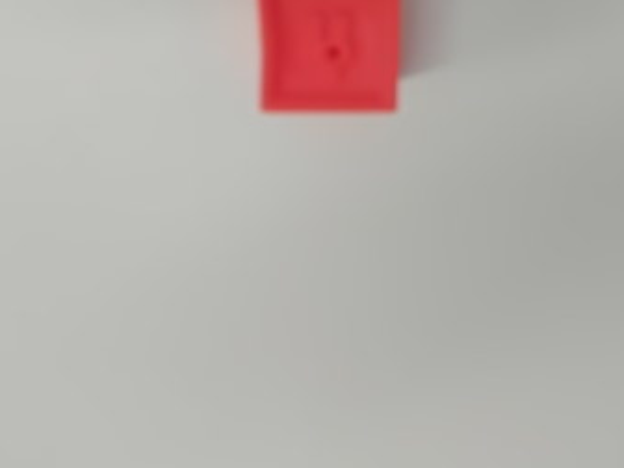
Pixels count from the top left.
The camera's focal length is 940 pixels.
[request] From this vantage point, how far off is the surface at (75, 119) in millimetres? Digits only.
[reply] 421
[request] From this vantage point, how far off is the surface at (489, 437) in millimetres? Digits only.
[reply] 475
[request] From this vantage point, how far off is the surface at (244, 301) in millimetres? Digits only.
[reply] 452
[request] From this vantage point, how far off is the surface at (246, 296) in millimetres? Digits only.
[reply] 450
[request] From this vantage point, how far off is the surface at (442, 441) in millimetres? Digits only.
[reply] 476
